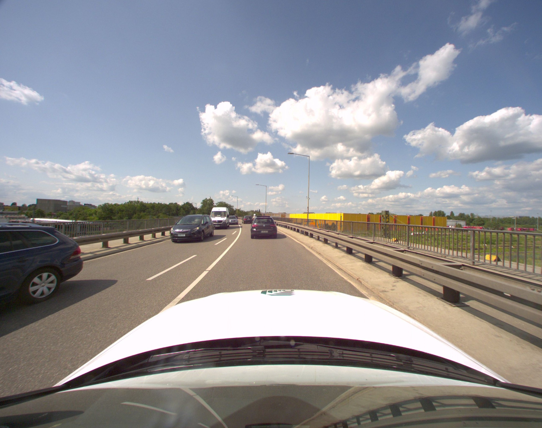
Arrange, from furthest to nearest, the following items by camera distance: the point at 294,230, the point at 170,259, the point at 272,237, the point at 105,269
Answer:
the point at 294,230 > the point at 272,237 > the point at 170,259 > the point at 105,269

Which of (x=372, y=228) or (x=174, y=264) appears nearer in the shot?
(x=174, y=264)

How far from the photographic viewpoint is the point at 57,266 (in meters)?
4.04

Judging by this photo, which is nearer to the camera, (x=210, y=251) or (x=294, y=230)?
(x=210, y=251)

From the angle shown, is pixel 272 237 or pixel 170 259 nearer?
pixel 170 259

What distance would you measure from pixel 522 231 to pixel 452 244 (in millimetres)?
1783

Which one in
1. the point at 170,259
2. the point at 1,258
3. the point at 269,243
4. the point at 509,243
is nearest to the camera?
the point at 1,258

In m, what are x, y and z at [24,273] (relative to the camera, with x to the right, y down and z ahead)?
(-4.31, 1.03, 3.49)

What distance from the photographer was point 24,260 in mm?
3478

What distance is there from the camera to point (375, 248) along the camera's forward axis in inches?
189

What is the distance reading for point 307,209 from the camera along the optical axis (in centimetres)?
2413

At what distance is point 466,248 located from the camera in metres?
5.72

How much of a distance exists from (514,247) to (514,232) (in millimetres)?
332

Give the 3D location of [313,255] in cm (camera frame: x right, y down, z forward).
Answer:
(140, 153, 734)

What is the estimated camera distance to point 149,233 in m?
12.2

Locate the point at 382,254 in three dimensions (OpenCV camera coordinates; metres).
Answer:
(2.43, 0.93, 4.55)

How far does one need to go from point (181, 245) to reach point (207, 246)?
67.8 inches

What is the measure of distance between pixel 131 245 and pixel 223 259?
6488 mm

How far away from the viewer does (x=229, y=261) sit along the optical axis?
265 inches

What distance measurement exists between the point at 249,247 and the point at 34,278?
22.3 ft

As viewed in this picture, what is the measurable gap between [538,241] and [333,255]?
447 centimetres

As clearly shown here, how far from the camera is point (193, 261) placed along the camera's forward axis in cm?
668

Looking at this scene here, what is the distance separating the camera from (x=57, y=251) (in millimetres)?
4082
